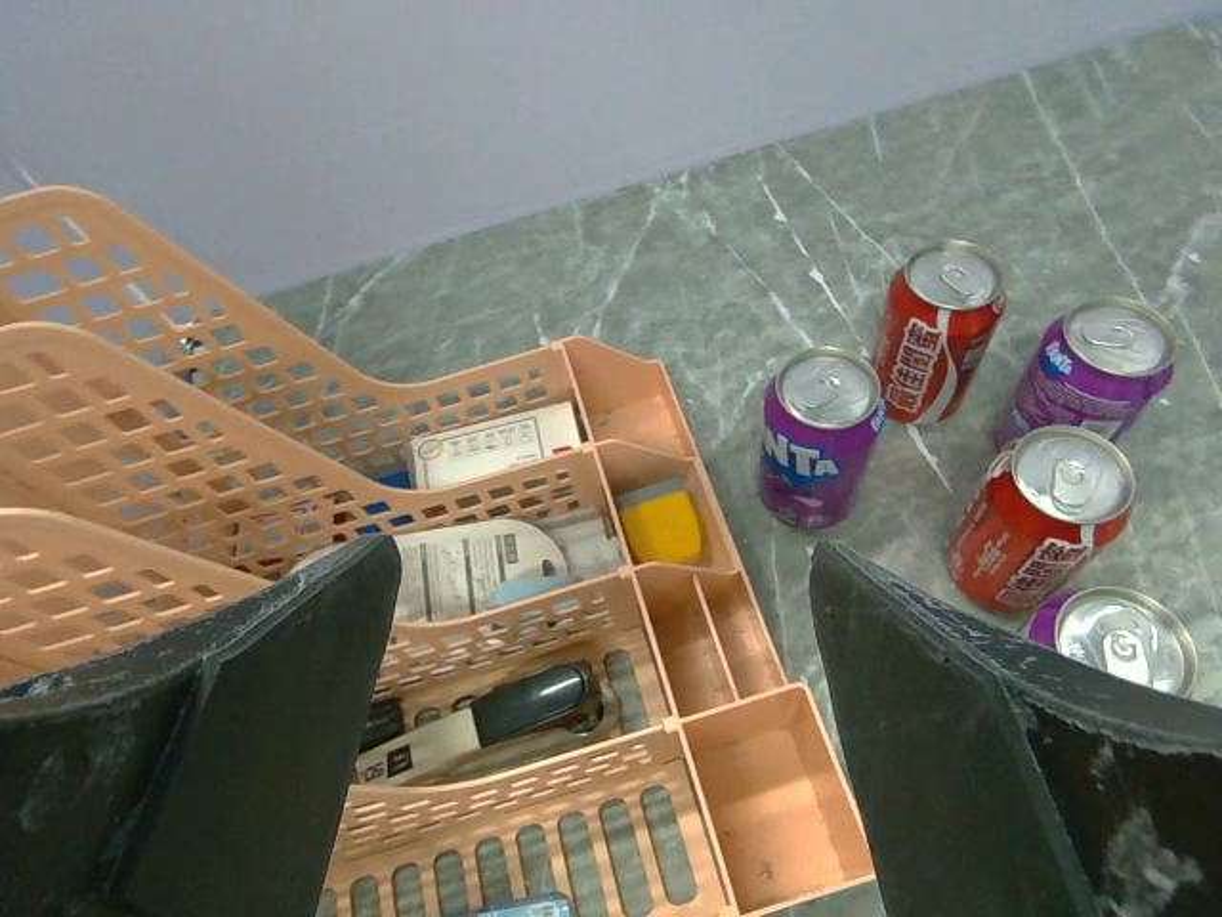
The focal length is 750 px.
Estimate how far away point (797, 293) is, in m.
0.582
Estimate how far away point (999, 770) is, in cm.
7.9
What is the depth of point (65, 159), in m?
0.528
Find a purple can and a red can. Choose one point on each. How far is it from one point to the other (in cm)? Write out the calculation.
Purple can: at (825, 409), depth ≈ 39.3 cm
Red can: at (944, 297), depth ≈ 42.0 cm
Offset across the image ≈ 10.0 cm
Depth offset = 42.0 - 39.3 = 2.7 cm
Straight-line distance = sqrt(offset across the image^2 + depth offset^2) = sqrt(10.0^2 + 2.7^2) = 10.4 cm
